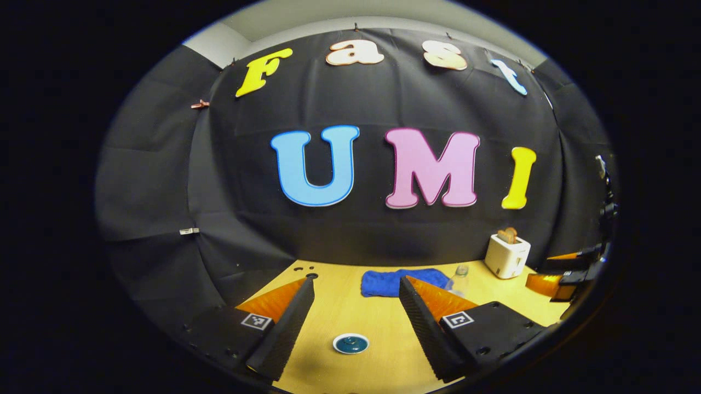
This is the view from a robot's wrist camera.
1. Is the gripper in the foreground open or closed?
The gripper is open.
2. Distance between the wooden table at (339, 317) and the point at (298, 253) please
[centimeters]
43.3 cm
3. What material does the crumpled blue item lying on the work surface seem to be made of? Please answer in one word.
Fabric
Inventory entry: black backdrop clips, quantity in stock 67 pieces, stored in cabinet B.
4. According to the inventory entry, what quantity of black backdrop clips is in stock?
67 pieces
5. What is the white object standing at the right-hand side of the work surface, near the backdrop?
It is a toaster with a piece of bread sticking out of the top.
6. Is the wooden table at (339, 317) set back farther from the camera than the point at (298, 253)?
nope
